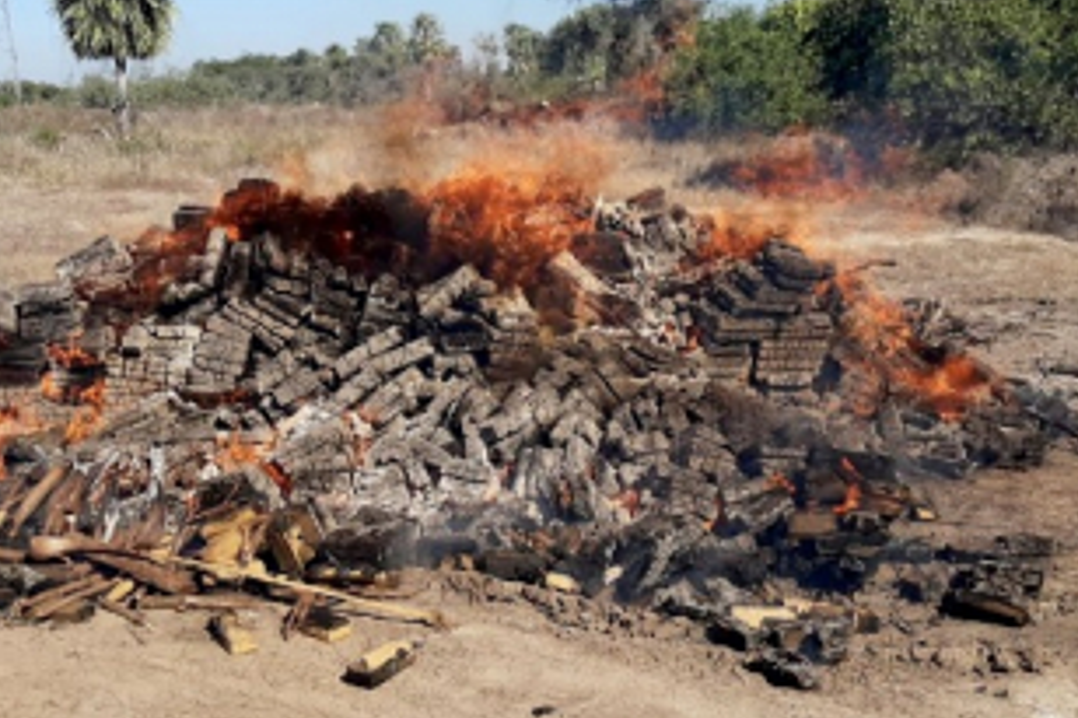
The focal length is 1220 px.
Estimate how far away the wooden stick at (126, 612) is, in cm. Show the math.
Endpoints: (102, 601), (146, 624)
True span ≈ 30.0 cm
Span in pixels = sqrt((146 - 102)^2 + (624 - 601)^2) = 50 px
Distance from the camera = focal length * true span / span in pixels = 1220 * 30.0 / 50 = 732.0 cm
